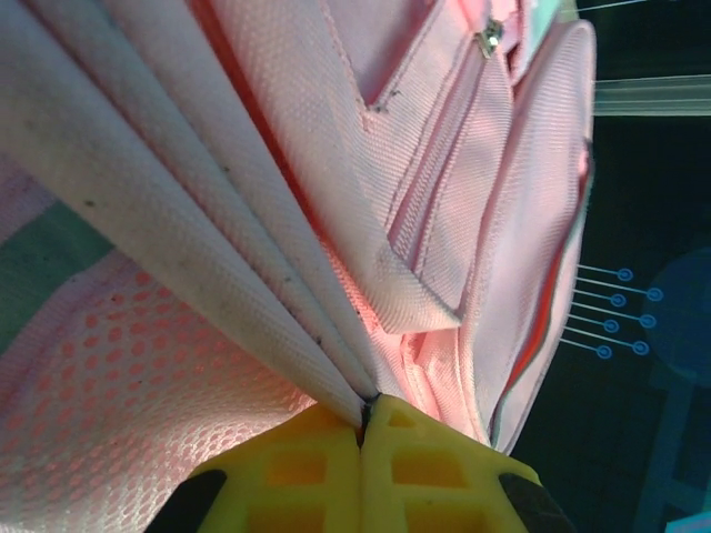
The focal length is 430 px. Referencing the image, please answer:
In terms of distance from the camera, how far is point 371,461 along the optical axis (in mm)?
65

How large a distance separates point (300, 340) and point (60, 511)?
5.0 centimetres

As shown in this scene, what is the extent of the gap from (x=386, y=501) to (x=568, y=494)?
656 mm

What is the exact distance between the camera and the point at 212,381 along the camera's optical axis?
0.085 m

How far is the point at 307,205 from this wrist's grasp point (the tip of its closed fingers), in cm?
5.0

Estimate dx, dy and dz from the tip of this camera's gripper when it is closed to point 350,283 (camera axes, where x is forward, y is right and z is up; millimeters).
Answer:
(22, -3, 30)

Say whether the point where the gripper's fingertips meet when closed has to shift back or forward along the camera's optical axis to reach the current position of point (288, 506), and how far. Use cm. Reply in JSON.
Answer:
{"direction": "back", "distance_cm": 3.6}

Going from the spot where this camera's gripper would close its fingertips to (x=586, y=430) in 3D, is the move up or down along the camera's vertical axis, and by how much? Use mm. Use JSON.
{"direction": "down", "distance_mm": 189}

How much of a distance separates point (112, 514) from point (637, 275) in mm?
664

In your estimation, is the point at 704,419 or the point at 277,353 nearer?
the point at 277,353

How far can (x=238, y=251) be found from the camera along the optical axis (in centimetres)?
7.2

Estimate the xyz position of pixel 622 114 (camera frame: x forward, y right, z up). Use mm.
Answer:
(621, 388, 219)

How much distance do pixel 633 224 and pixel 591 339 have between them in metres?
0.170

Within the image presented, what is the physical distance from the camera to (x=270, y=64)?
0.273 ft

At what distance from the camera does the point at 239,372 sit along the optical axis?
0.283ft

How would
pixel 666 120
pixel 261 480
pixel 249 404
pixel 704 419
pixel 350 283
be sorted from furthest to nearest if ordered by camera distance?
1. pixel 666 120
2. pixel 704 419
3. pixel 350 283
4. pixel 249 404
5. pixel 261 480

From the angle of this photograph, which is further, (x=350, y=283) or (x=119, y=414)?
(x=350, y=283)

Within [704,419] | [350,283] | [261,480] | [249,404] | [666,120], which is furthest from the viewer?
[666,120]

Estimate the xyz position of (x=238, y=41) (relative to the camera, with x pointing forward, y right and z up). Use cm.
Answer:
(7.9, -2.1, 4.1)

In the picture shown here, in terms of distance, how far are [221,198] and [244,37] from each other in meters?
0.032

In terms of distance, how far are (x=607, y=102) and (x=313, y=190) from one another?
26.91 inches

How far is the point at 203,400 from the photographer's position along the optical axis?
8.6 cm

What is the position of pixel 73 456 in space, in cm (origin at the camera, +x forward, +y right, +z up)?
(7.3, -4.8, -3.3)

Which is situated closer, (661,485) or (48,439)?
(48,439)

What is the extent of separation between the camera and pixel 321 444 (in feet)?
0.232

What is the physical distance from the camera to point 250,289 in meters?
0.071

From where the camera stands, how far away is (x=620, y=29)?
1.728ft
